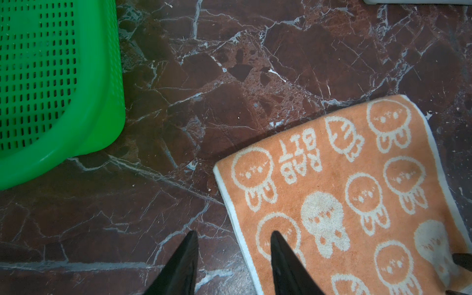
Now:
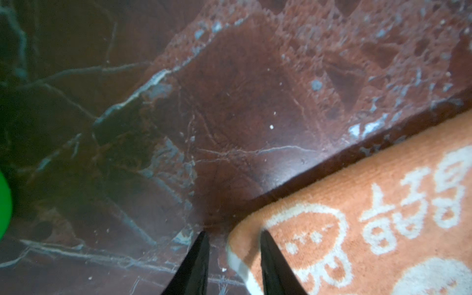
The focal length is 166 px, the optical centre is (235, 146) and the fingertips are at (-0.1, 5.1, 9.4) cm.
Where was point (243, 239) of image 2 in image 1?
[224, 164]
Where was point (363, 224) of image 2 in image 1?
[280, 165]
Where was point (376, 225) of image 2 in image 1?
[286, 166]
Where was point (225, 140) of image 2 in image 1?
[219, 120]
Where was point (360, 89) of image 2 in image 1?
[271, 108]
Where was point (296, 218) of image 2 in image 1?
[250, 154]
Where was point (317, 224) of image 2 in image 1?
[260, 161]
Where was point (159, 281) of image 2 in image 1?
[172, 193]
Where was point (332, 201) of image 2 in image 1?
[264, 146]
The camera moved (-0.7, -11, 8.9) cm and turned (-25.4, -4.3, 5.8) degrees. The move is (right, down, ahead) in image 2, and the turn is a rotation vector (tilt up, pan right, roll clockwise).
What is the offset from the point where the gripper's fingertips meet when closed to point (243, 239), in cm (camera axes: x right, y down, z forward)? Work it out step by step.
Match in image 1: (224, 164)
Lens distortion: small
With the camera's turn undone = (224, 164) rotated by (25.4, 4.3, -5.8) degrees = (234, 89)
Shift in y = 89 − 239 = -150 px
Pixels from centre = 89 − 146 = -57 px
Depth = (focal length × move down − pixels from centre × move ahead) / shift = (166 × (-11) − (-57) × 8.9) / (-150) = (-1826 − (-507.3)) / (-150) = -1318.7 / (-150) = 8.8 cm
Right of the camera ≈ 0.4 cm
Down from the camera ≈ 4.6 cm
Offset = (right, down, depth) − fingertips = (0.4, 4.6, 8.8) − (-0.1, 5.1, 9.4) = (0.5, -0.5, -0.6) cm
Would closing now pinch that exact spot? yes
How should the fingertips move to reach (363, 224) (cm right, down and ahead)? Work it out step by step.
Match in image 1: (280, 165)
Lens distortion: small
With the camera's turn undone = (280, 165) rotated by (25.4, 4.3, -5.8) degrees = (295, 83)
Shift in y = 83 − 224 = -141 px
Pixels from centre = 83 − 146 = -63 px
Depth = (focal length × move down − pixels from centre × move ahead) / shift = (166 × (-11) − (-63) × 8.9) / (-141) = (-1826 − (-560.7)) / (-141) = -1265.3 / (-141) = 9.0 cm
Right of the camera ≈ 7.0 cm
Down from the camera ≈ 4.0 cm
Offset = (right, down, depth) − fingertips = (7.0, 4.0, 9.0) − (-0.1, 5.1, 9.4) = (7.1, -1.1, -0.4) cm
Would closing now pinch that exact spot? no
